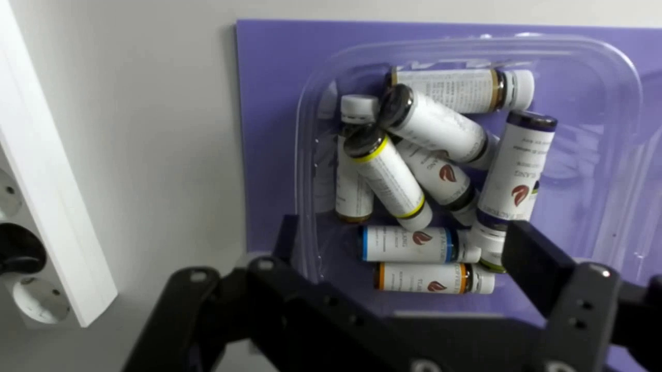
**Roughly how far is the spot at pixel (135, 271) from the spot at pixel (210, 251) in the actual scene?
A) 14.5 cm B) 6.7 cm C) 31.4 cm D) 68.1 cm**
B)

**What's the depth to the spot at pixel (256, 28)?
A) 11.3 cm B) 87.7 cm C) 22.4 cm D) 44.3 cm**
C)

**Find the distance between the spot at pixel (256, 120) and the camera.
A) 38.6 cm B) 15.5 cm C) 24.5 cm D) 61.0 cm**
C)

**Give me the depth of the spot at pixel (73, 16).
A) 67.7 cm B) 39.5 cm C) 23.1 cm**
C)

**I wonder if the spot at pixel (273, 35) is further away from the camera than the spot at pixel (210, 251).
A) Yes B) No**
B)

